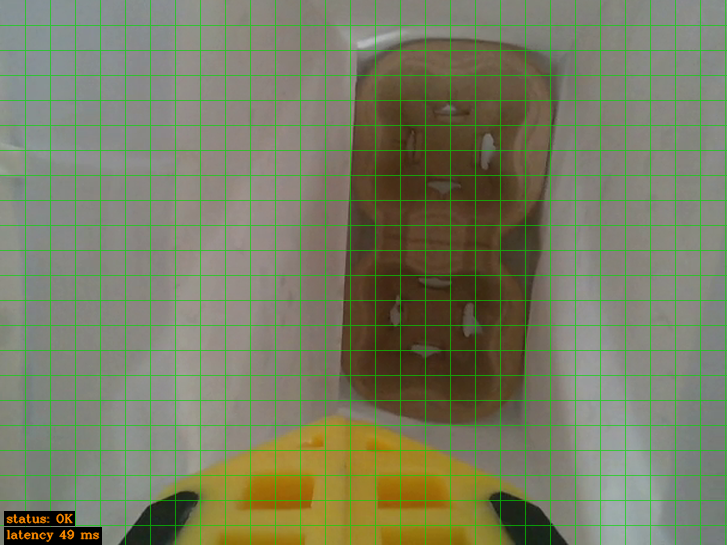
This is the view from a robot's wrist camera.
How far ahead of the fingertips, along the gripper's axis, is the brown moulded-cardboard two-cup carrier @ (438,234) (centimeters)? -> 18 cm
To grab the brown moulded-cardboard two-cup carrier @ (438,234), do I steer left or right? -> right
